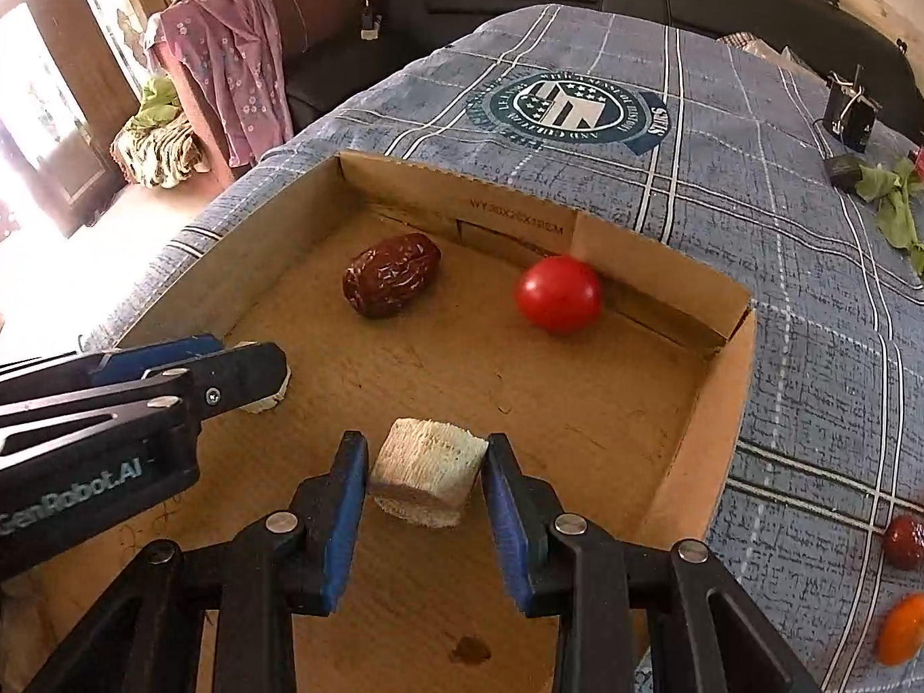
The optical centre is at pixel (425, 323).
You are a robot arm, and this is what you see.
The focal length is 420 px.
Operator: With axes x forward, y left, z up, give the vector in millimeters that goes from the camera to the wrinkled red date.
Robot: (165, 11, 25)
